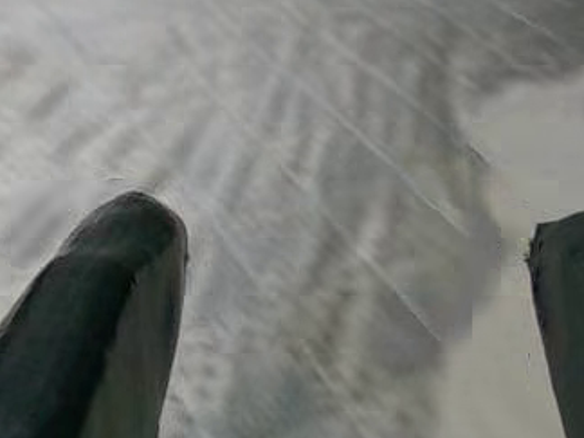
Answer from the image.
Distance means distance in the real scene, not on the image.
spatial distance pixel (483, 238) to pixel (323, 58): 410 millimeters
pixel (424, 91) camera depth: 809 millimeters
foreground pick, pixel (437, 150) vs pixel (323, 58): pixel (437, 150)
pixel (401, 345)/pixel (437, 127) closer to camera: pixel (401, 345)
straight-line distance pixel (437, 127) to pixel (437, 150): 41 millimeters
